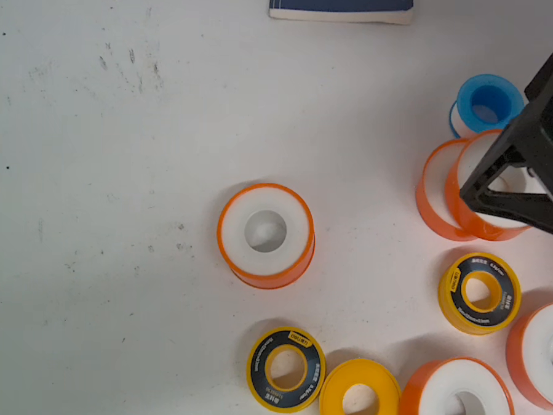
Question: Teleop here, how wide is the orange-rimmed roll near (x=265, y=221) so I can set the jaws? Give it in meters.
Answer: 0.069

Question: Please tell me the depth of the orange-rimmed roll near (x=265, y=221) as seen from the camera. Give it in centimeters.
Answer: 31.2

